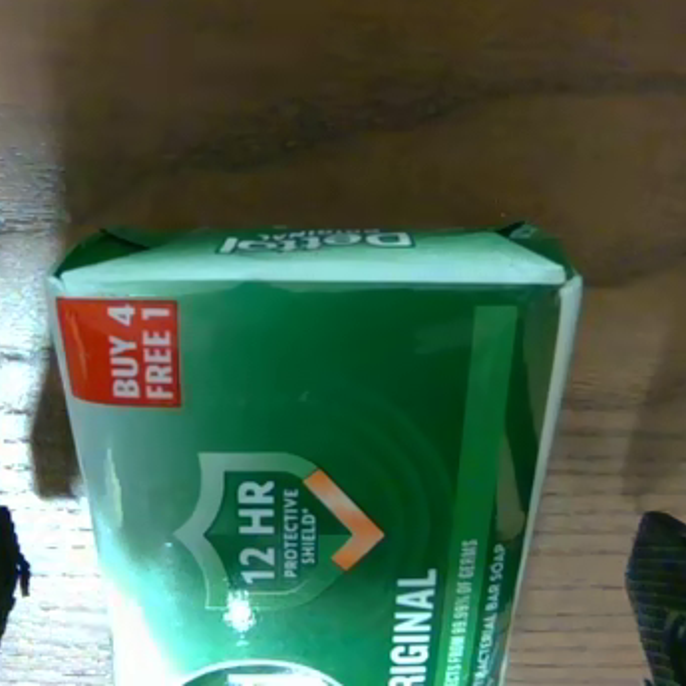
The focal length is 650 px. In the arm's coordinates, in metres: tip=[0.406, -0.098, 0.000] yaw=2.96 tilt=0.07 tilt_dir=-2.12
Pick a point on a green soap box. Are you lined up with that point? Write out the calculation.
Green soap box: pixel (321, 408)
Spot straight below the gripper: (313, 562)
Gap right in the image ≈ 0.000 m
Gap up in the image ≈ 0.035 m
Image right, in the arm's axes = (cos(yaw), sin(yaw)) = (cos(2.96), sin(2.96)) = (-0.984, 0.181)
Image up, in the arm's axes = (-sin(yaw), cos(yaw)) = (-0.181, -0.984)
Move = gap right × image right + gap up × image up = 0.000 × (-0.984, 0.181) + 0.035 × (-0.181, -0.984) = (-0.006, -0.034) m
Target = tip + move = (0.406, -0.098) + (-0.006, -0.034) = (0.400, -0.132) m
Distance to move = √((-0.006)² + (-0.034)²) = 0.035 m
Lined up (within 0.02 m)? 0.035 ≥ 0.02, so no
